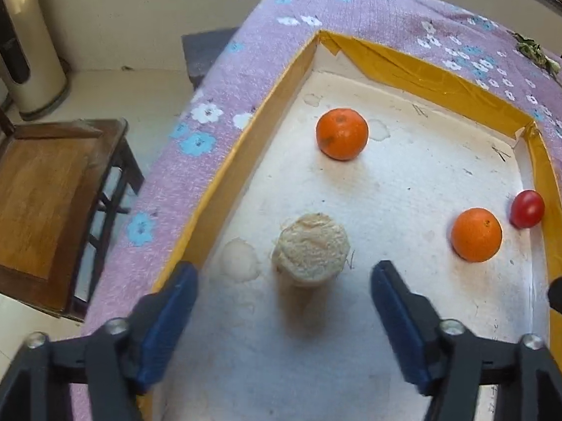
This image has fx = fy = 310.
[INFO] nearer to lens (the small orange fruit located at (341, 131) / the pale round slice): the pale round slice
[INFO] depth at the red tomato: 7 in
